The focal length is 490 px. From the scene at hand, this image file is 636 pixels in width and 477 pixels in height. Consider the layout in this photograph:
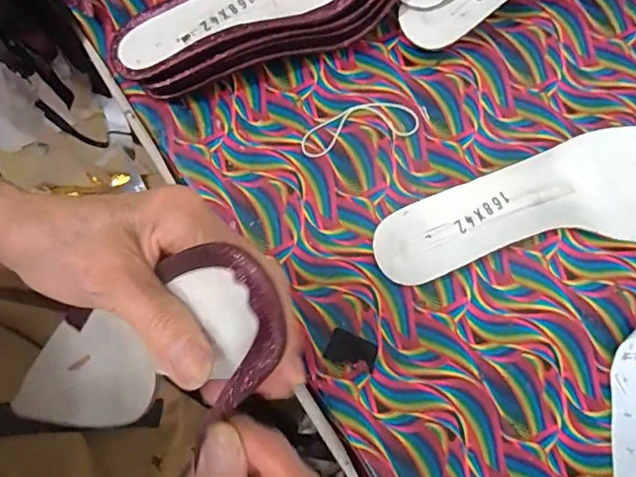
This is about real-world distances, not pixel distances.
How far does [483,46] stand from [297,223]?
0.208 m

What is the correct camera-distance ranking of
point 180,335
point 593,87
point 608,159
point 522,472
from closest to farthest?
1. point 180,335
2. point 522,472
3. point 608,159
4. point 593,87

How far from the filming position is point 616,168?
1.141ft

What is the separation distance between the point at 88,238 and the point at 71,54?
41.3 cm

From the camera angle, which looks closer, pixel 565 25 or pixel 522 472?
pixel 522 472

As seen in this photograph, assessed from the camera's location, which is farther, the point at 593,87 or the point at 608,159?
the point at 593,87

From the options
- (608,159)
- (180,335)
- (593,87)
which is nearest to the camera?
(180,335)

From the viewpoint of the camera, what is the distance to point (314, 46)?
1.226 ft

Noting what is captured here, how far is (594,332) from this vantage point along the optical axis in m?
0.339

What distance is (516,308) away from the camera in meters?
0.343

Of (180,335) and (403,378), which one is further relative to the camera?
(403,378)

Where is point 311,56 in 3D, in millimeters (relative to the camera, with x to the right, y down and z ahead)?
(-5, -144, 387)

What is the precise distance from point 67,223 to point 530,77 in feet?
1.145

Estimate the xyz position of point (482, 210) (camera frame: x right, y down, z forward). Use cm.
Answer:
(11.5, -2.0, 34.5)

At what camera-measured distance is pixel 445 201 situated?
0.348 m

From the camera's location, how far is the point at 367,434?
324 millimetres

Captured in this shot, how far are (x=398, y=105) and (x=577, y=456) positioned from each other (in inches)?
10.81

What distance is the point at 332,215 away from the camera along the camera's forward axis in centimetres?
36.0

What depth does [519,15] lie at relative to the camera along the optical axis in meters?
0.399

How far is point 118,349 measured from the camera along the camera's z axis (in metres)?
0.307

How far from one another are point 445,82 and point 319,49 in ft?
0.337

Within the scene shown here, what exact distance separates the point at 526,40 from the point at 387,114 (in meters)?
0.133

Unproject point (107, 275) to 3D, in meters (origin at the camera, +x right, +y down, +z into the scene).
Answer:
(-0.083, 0.014, 0.194)
